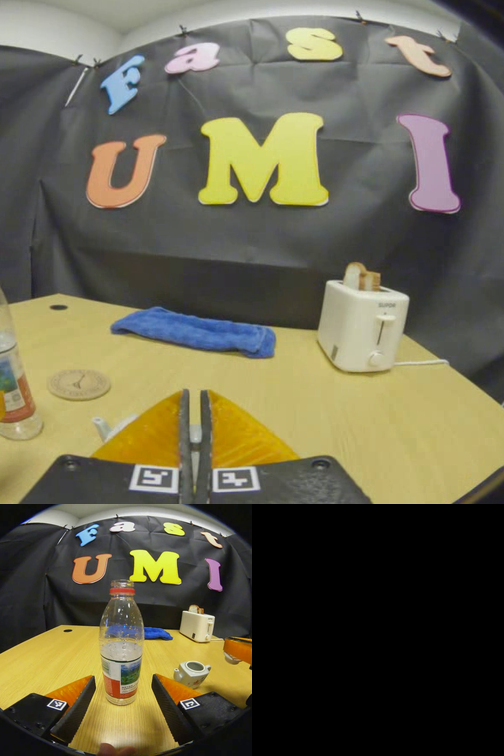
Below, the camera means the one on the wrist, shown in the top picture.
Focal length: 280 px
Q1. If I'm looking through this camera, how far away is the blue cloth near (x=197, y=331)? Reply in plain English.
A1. Looking through the camera, the blue cloth near (x=197, y=331) is about 54.7 cm away.

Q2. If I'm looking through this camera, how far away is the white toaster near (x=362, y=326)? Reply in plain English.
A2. Looking through the camera, the white toaster near (x=362, y=326) is about 41.7 cm away.

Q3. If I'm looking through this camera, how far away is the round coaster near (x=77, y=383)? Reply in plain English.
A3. Looking through the camera, the round coaster near (x=77, y=383) is about 27.9 cm away.

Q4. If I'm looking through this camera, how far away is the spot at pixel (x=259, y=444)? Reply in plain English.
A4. Looking through the camera, the spot at pixel (x=259, y=444) is about 7.9 cm away.

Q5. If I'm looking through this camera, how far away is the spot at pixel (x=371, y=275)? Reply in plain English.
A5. Looking through the camera, the spot at pixel (x=371, y=275) is about 50.6 cm away.

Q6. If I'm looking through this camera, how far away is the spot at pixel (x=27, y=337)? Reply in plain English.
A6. Looking through the camera, the spot at pixel (x=27, y=337) is about 39.8 cm away.

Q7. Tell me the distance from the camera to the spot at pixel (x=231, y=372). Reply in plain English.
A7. Relative to the camera, the spot at pixel (x=231, y=372) sits at a depth of 41.4 cm.

